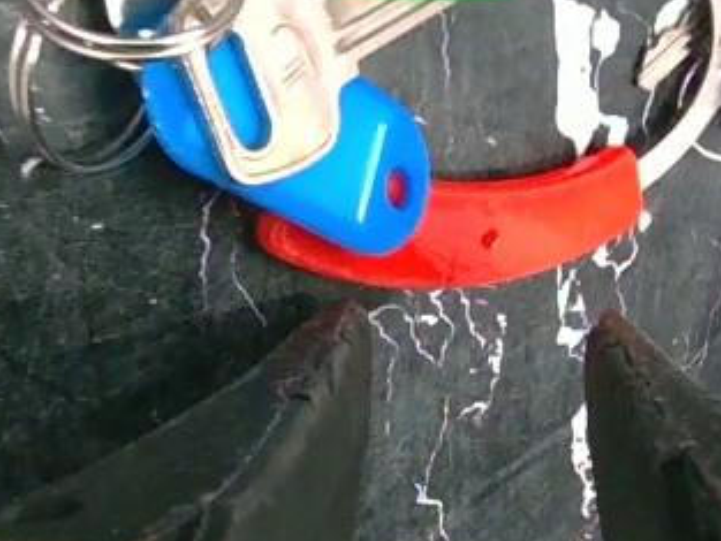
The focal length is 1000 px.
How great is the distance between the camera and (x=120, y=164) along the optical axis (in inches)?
4.90

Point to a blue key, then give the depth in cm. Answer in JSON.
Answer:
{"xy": [348, 164], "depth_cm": 12.3}

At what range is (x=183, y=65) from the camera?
113 millimetres

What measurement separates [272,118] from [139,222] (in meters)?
0.024

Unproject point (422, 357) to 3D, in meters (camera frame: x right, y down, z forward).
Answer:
(0.011, 0.015, 0.169)

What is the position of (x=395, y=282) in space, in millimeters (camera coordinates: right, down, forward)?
(6, 2, 149)

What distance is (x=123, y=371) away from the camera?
0.443ft

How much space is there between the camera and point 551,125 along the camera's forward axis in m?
0.170

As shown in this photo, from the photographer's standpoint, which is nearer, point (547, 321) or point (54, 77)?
point (54, 77)

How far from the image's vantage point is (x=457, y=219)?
0.502 ft

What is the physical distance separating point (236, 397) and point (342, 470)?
21mm

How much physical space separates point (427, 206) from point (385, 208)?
0.067 ft

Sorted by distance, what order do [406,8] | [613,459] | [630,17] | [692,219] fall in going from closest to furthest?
[613,459]
[406,8]
[630,17]
[692,219]

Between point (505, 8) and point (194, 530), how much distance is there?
10.8 cm

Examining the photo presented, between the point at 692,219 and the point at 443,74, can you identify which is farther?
the point at 692,219

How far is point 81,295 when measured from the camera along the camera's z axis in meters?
0.127

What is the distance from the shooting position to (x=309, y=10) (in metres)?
0.119

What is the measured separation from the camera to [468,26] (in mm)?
151
